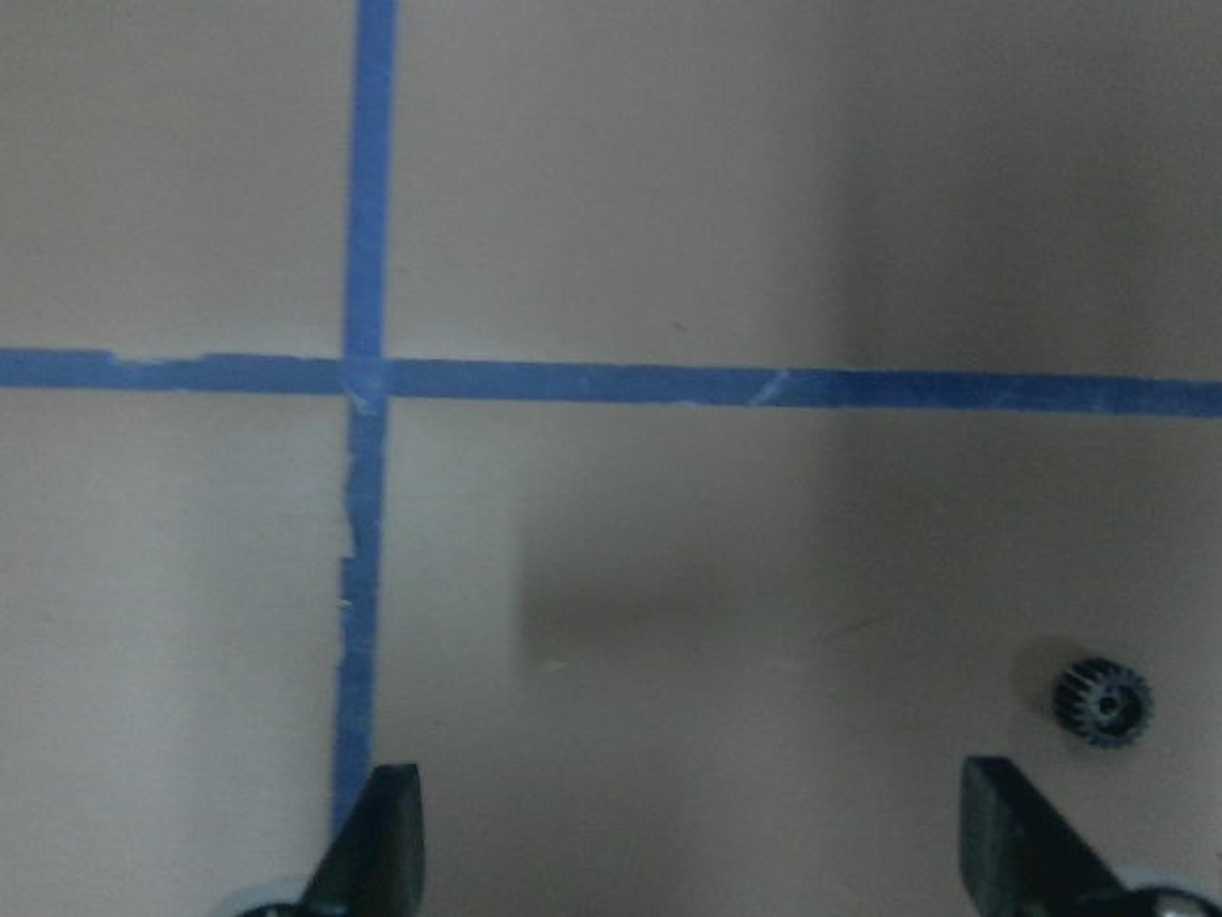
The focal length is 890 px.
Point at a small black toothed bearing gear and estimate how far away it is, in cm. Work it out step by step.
Location: (1104, 702)
Opposite edges: (1084, 738), (1121, 665)
Size in the image = sqrt((1121 - 1084)**2 + (738 - 665)**2) = 82 px
Physical size ~ 2.1 cm
Distance from the camera = focal length * physical size / size in the image = 890 * 2.1 / 82 = 22.8 cm
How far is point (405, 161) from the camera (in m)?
0.22
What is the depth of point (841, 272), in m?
0.23
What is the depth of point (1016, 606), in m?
0.23
